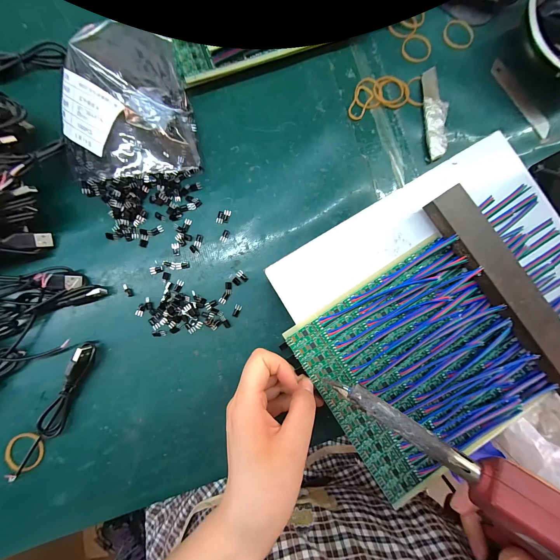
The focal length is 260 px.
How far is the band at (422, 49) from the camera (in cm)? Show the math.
Opposite edges: (401, 48), (431, 48)
True size ≈ 3.3 cm
Size in pixels = 431 - 401 = 30 px
Distance from the camera = focal length * true size / size in pixels = 260 * 3.3 / 30 = 28.6 cm
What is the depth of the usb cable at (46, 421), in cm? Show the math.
Opposite edges: (97, 350), (5, 479)
True size ≈ 14.1 cm
Size in pixels = sqrt((97 - 5)^2 + (479 - 350)^2) = 158 px
Distance from the camera = focal length * true size / size in pixels = 260 * 14.1 / 158 = 23.2 cm
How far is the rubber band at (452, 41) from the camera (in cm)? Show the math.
Opposite edges: (442, 34), (474, 34)
True size ≈ 3.5 cm
Size in pixels = 474 - 442 = 32 px
Distance from the camera = focal length * true size / size in pixels = 260 * 3.5 / 32 = 28.4 cm
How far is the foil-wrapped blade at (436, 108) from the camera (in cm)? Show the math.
Opposite edges: (431, 67), (439, 159)
True size ≈ 9.6 cm
Size in pixels = sqrt((439 - 431)^2 + (159 - 67)^2) = 92 px
Distance from the camera = focal length * true size / size in pixels = 260 * 9.6 / 92 = 27.1 cm
